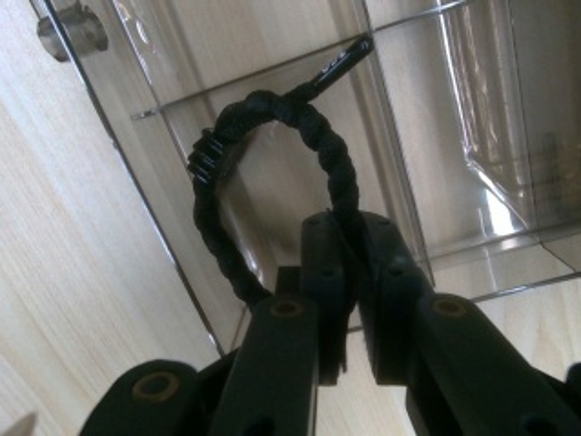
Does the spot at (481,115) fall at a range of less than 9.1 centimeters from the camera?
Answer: Nope.
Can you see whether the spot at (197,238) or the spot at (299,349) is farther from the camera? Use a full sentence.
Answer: In this photo, of the spot at (197,238) and the spot at (299,349), the more distant one is the spot at (197,238).
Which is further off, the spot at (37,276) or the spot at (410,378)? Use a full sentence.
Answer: Of the pair the spot at (37,276) and the spot at (410,378), the one farther out is the spot at (37,276).
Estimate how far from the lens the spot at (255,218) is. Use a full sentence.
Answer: By my estimate, the spot at (255,218) is 13.4 centimeters from the camera.
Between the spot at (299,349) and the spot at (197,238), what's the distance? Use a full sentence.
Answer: In the real scene, the spot at (299,349) and the spot at (197,238) are separated by 8.5 centimeters, point to point.
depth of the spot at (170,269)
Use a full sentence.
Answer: The spot at (170,269) lies at roughly 14.3 centimeters from the camera.
